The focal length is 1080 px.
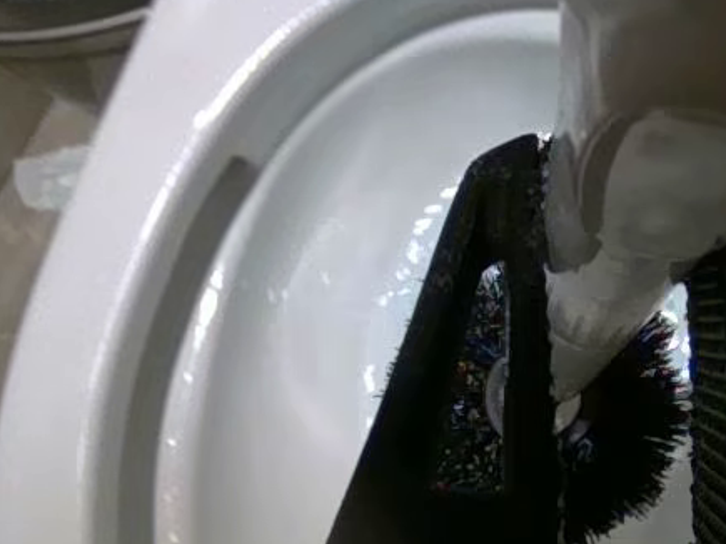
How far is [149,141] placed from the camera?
0.471 meters

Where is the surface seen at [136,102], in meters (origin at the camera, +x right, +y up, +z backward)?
(-0.095, 0.073, -0.475)

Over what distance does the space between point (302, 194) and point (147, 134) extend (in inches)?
3.62

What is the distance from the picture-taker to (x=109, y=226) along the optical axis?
46.9cm

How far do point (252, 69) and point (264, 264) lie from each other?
0.109 m

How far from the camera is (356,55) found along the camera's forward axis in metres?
0.497

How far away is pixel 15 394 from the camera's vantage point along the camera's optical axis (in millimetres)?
466

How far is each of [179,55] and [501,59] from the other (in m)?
0.152

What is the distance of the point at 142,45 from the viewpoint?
0.478 metres

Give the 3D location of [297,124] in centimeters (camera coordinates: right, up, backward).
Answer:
(-2.8, 6.9, -50.9)

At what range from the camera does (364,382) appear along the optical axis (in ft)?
1.874

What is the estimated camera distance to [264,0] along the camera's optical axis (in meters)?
0.465

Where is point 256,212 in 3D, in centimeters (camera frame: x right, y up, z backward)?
(-4.8, 2.9, -51.9)

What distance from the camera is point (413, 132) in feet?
1.806

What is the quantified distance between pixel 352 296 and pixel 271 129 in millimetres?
115

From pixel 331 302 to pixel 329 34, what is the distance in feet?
0.503

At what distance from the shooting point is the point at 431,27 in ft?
1.650

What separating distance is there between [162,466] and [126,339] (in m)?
0.070
